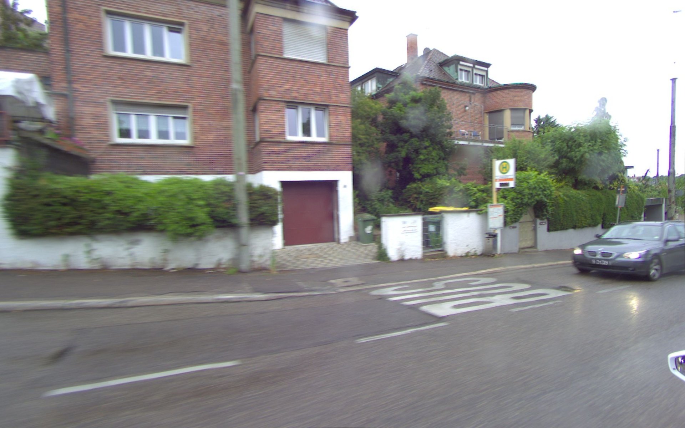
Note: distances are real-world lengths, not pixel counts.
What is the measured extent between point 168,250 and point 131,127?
21.6 ft

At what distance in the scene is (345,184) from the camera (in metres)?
13.8

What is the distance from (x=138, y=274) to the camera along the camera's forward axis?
782cm

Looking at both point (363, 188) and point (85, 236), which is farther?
point (363, 188)

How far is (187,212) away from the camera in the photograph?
7.82m

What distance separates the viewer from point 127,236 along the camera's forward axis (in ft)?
25.7

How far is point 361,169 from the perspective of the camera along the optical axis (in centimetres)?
1601

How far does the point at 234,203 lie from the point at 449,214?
7.14 metres

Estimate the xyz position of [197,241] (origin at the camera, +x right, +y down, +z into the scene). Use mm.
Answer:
(-3443, 565, 8219)

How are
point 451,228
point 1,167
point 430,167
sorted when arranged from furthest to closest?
point 430,167 → point 451,228 → point 1,167

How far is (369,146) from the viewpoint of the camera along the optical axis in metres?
18.4

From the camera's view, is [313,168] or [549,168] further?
[549,168]

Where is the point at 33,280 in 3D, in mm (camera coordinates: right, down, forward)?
(-6358, 1253, 7166)

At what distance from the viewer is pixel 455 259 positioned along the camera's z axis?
38.7 feet

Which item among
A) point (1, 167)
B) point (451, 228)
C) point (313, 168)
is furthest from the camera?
point (313, 168)

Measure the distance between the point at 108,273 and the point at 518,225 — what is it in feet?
46.0

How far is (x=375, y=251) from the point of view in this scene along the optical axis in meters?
11.9

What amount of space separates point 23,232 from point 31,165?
5.10 feet

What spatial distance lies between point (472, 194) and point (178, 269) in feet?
34.8

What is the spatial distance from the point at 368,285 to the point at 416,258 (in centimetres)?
349

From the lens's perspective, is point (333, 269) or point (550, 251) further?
point (550, 251)

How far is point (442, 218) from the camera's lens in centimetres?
1198

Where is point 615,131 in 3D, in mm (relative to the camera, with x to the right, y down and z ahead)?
(13612, -4125, 17649)
